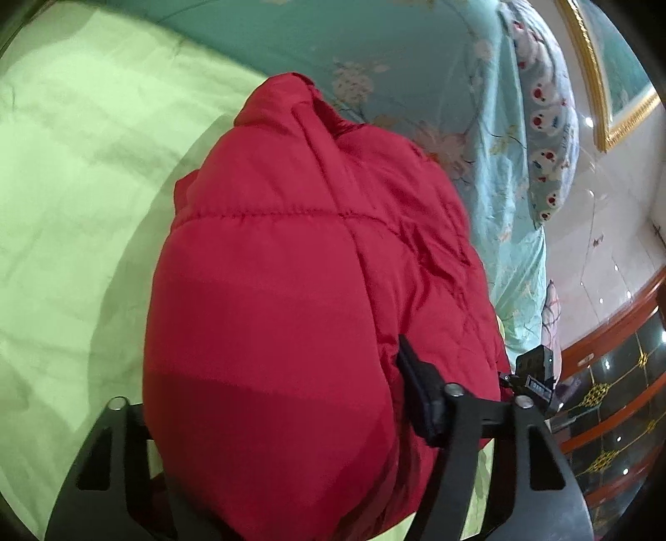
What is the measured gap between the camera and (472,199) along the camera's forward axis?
35.5 cm

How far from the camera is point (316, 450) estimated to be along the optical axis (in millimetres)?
61

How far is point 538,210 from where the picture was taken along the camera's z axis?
1.543 feet

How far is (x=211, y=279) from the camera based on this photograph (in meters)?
0.072

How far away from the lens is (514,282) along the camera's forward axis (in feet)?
2.201

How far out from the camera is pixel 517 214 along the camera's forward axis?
45.4 centimetres

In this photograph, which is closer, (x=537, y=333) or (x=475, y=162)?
(x=475, y=162)

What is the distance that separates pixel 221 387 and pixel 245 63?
0.295m

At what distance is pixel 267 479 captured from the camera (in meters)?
0.052

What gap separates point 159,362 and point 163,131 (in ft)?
0.529

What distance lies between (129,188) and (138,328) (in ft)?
0.271

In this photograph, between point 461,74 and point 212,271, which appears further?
point 461,74

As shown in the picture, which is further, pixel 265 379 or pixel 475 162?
pixel 475 162

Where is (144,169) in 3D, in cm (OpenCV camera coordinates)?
(-11.2, -6.5, 12.4)

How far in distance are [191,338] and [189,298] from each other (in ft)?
0.041

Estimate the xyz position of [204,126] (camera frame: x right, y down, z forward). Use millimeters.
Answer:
(-93, -116, 165)

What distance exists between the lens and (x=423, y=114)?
0.254 meters
